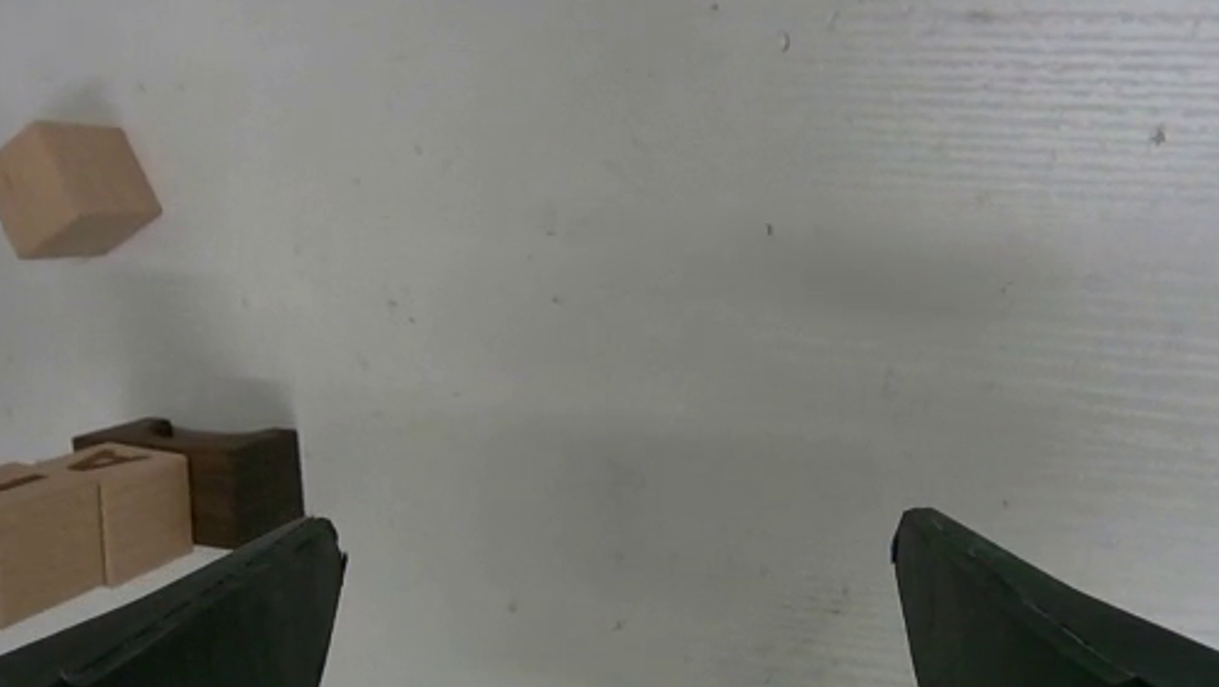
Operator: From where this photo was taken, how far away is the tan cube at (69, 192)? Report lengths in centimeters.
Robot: 26.7 centimetres
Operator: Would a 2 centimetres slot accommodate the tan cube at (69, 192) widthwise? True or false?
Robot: false
